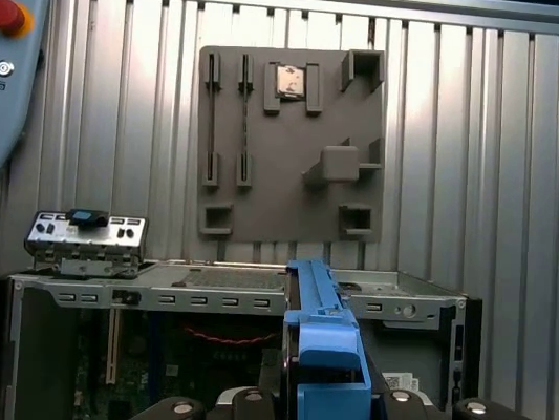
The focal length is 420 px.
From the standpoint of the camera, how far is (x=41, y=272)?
1.064 ft

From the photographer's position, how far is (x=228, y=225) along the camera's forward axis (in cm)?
43.9

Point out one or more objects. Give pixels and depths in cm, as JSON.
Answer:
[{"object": "blue rail", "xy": [323, 370], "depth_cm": 11.9}]

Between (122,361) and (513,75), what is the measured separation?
55.2 centimetres

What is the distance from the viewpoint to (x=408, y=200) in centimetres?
47.7

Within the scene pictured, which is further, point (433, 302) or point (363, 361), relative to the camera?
point (433, 302)

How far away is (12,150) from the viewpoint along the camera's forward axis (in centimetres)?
43.3

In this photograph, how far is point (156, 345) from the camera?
441 millimetres

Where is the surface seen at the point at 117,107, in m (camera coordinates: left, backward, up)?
(0.179, -0.465, 0.114)

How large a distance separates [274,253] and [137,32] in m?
0.292

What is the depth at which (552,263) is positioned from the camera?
1.584ft

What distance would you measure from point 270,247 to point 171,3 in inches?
11.69

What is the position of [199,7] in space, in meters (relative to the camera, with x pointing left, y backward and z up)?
(0.091, -0.475, 0.232)

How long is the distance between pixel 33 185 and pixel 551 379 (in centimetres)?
63.5

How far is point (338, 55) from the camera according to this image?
0.467m

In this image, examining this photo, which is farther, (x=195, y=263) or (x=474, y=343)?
(x=195, y=263)

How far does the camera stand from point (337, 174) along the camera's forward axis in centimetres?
32.7

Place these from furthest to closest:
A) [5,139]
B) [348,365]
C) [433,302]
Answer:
[5,139]
[433,302]
[348,365]
